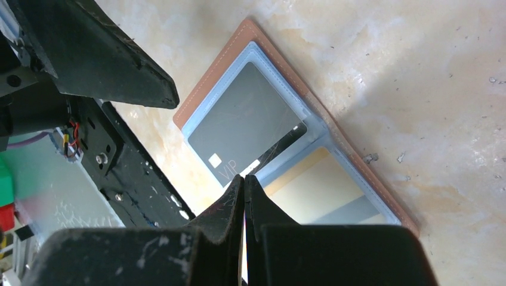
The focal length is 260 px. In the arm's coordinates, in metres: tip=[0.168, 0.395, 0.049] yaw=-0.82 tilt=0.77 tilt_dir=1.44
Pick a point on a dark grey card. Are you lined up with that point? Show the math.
Dark grey card: pixel (252, 126)
Where the gripper would land if lowered straight down: (267, 165)
Gap right in the picture ≈ -0.012 m
Gap up in the picture ≈ 0.025 m
Picture right, in the arm's axes = (cos(yaw), sin(yaw)) = (cos(-0.82), sin(-0.82)) = (0.682, -0.731)
Picture up, in the arm's axes = (-sin(yaw), cos(yaw)) = (0.731, 0.682)
Move = gap right × picture right + gap up × picture up = -0.012 × (0.682, -0.731) + 0.025 × (0.731, 0.682) = (0.010, 0.026) m
New position = tip + move = (0.168, 0.395) + (0.010, 0.026) = (0.178, 0.421) m
Distance to move = √(0.010² + 0.026²) = 0.028 m
Lined up (within 0.02 m)? 0.028 ≥ 0.02, so no
